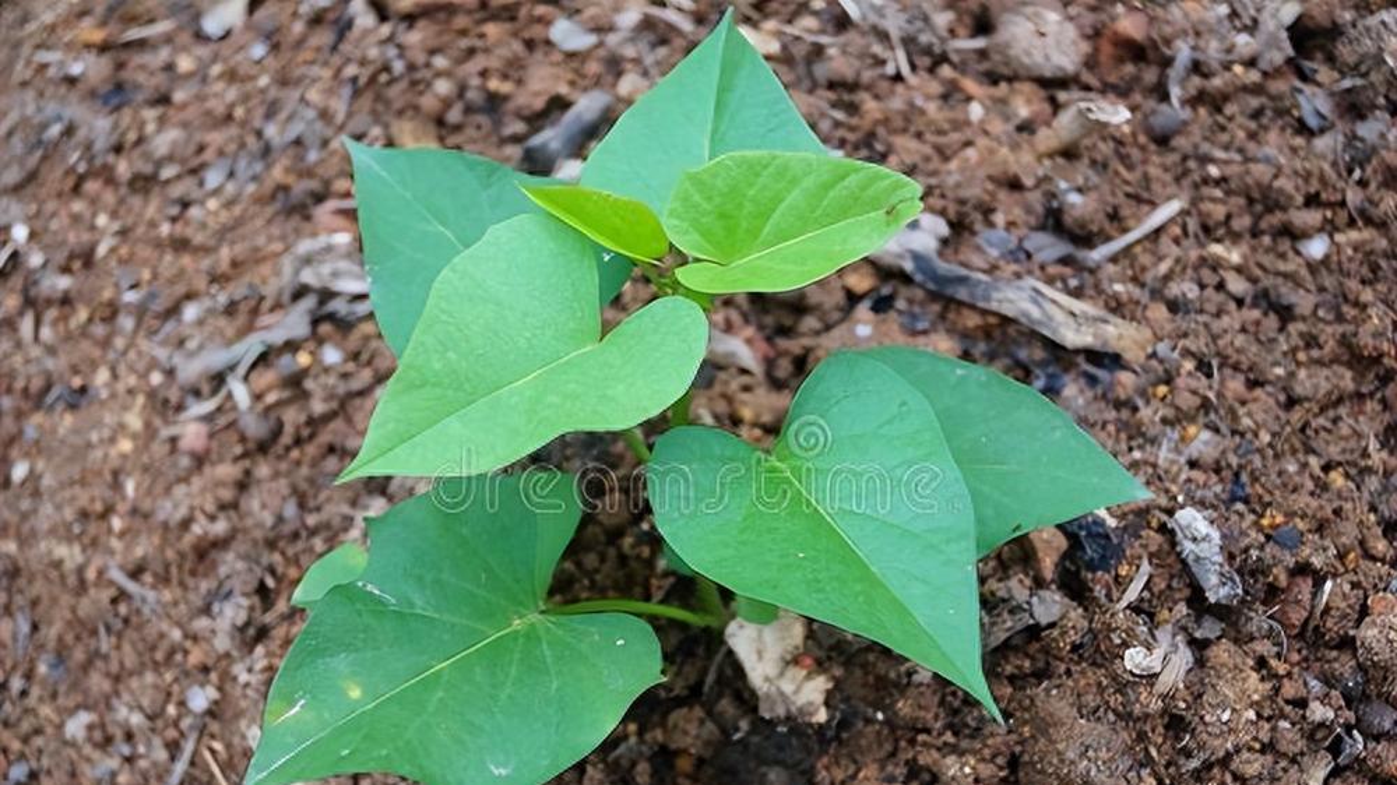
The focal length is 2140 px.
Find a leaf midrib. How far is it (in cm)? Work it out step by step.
Location: (400, 689)
Edges: (252, 781), (539, 611)
Size in pixels = √((539 - 252)² + (781 - 611)²) = 334 px
Actual size ≈ 7.7 cm
Distance = focal length · actual size / size in pixels = 2140 · 7.7 / 334 = 49.3 cm
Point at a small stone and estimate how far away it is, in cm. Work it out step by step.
Location: (1206, 556)
Edges: (1179, 510), (1231, 604)
Size in pixels = √((1231 - 1179)² + (604 - 510)²) = 107 px
Actual size ≈ 2.6 cm
Distance = focal length · actual size / size in pixels = 2140 · 2.6 / 107 = 52.0 cm
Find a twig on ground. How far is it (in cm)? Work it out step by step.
Location: (1013, 295)
Edges: (887, 245), (1147, 354)
Size in pixels = √((1147 - 887)² + (354 - 245)²) = 282 px
Actual size ≈ 7.5 cm
Distance = focal length · actual size / size in pixels = 2140 · 7.5 / 282 = 56.9 cm
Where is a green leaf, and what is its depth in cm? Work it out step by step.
Location: (524, 358)
Edges: (340, 478), (692, 302)
Size in pixels = √((692 - 340)² + (478 - 302)²) = 394 px
Actual size ≈ 7.9 cm
Distance = focal length · actual size / size in pixels = 2140 · 7.9 / 394 = 42.9 cm
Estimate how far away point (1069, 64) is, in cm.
61.1
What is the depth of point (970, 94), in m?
0.612
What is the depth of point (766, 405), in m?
0.561
